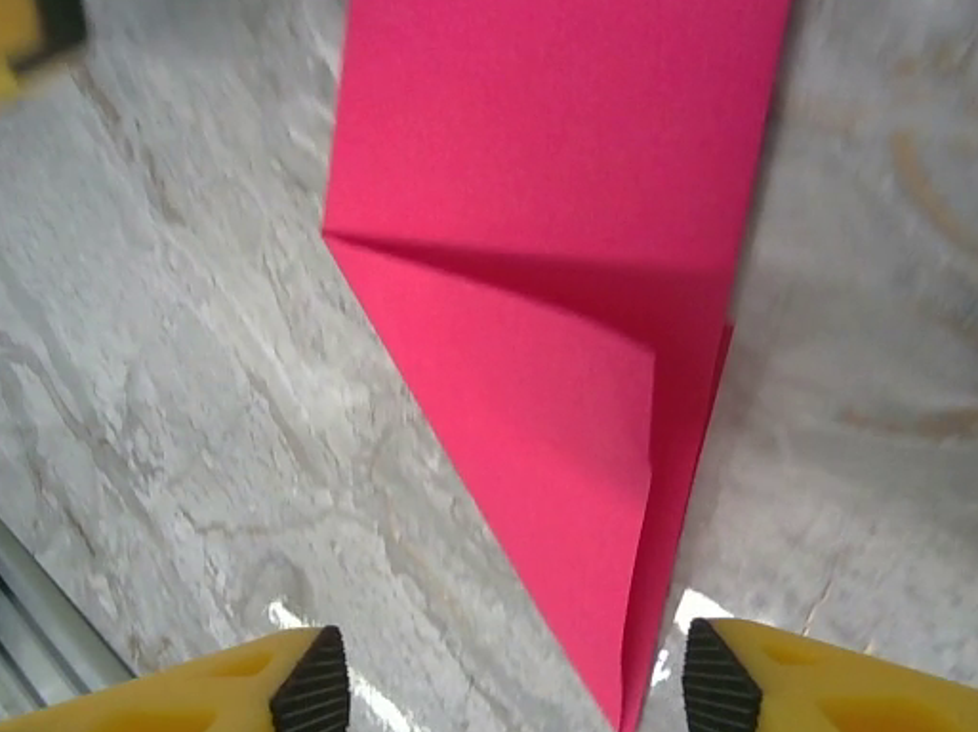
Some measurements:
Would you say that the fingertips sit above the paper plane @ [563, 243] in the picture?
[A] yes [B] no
[B]
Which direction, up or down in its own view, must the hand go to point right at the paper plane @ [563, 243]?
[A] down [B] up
[B]
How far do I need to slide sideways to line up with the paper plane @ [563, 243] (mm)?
11 mm to the right.
